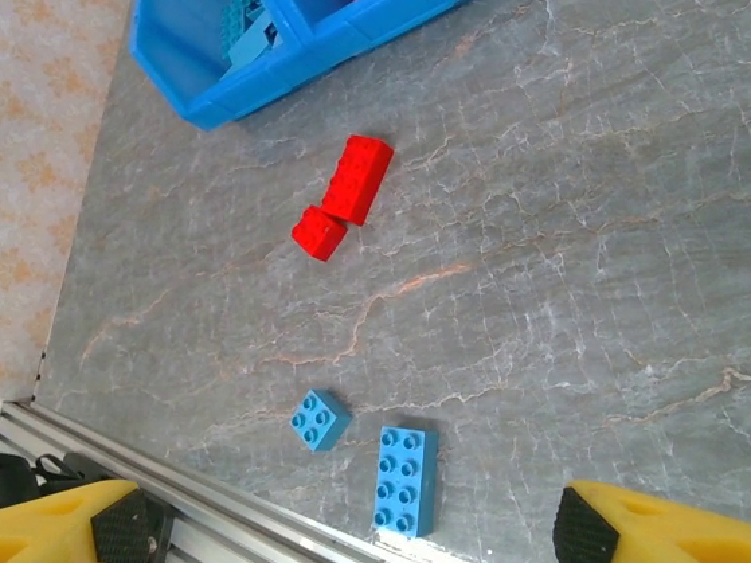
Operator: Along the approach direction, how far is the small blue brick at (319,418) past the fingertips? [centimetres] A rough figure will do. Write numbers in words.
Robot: Twenty-three centimetres.
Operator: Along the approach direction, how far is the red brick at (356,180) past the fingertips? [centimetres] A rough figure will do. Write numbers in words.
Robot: Thirty-two centimetres.
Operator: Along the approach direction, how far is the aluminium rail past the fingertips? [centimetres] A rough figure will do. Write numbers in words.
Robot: Twenty-one centimetres.
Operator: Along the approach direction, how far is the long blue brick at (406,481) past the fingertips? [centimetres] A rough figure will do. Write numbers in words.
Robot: Seventeen centimetres.
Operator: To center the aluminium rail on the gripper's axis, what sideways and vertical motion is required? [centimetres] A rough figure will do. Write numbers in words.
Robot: Left by seven centimetres / down by twenty-seven centimetres.
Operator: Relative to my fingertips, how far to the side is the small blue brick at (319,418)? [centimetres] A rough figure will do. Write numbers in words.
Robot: Left by two centimetres.
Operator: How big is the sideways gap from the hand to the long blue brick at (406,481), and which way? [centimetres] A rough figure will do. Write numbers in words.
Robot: Right by four centimetres.
